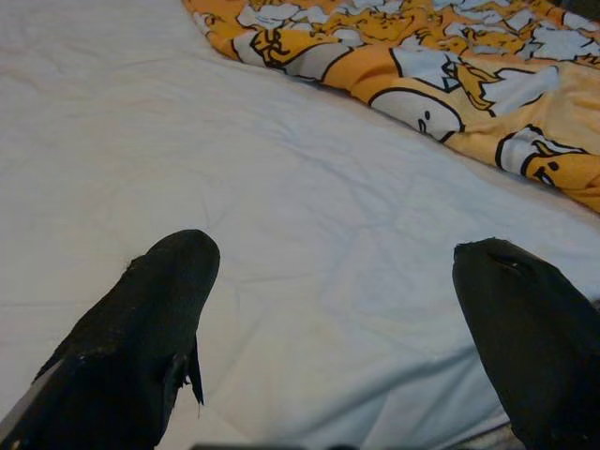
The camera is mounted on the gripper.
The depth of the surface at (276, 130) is 451 mm.
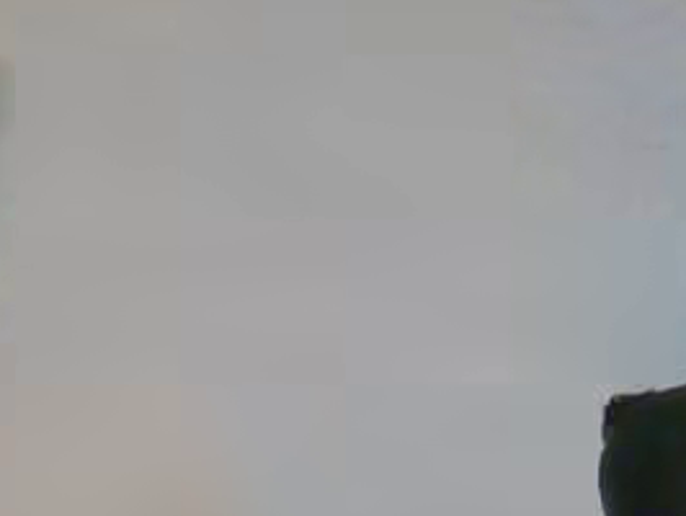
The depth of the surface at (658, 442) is 96 mm.
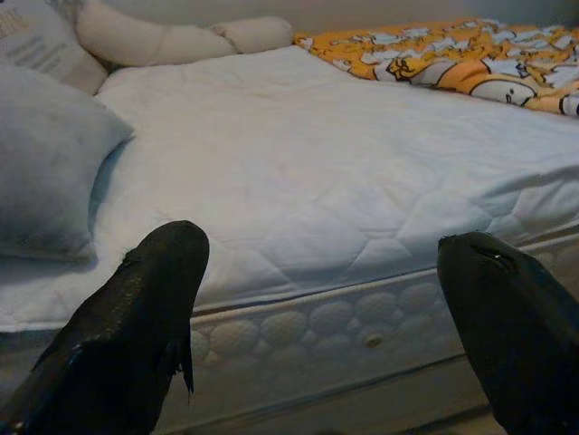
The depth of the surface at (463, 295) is 86 mm.
